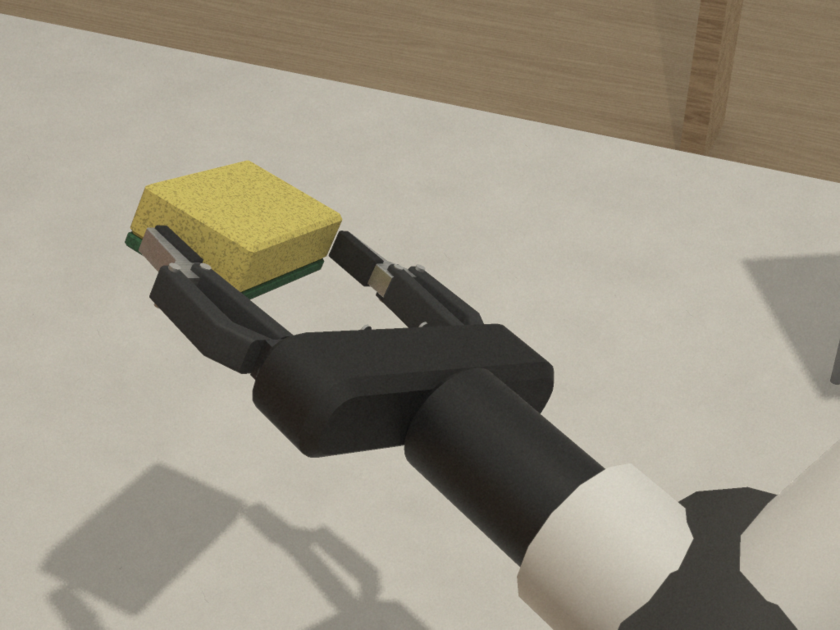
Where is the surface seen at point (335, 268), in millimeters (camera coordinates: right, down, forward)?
(-61, -34, 1029)

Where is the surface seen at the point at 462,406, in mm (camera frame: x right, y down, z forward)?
(15, 33, 515)

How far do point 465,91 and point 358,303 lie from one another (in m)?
2.089

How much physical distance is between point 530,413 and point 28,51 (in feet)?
3.055

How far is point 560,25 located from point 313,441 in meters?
2.918

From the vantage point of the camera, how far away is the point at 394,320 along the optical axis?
3.213ft

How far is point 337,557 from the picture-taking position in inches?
31.37

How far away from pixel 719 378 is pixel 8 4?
2791 millimetres

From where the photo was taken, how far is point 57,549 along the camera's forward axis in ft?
2.620

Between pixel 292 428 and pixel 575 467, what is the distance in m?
0.100

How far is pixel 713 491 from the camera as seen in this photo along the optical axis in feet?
1.580

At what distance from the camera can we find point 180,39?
10.525 feet

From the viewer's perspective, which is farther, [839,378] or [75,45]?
[75,45]

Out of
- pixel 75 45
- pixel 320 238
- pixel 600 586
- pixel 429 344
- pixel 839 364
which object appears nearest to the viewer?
pixel 600 586

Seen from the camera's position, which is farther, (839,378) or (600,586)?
(839,378)

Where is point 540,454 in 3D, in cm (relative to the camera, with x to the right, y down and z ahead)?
(4.2, 4.9, 49.8)

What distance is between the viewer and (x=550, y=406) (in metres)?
0.907

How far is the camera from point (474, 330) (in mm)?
579

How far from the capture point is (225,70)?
128.2cm

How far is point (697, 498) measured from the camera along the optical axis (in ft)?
1.581

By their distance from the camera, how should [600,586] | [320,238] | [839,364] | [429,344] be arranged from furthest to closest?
[839,364]
[320,238]
[429,344]
[600,586]

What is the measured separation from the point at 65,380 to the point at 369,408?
1.534 ft
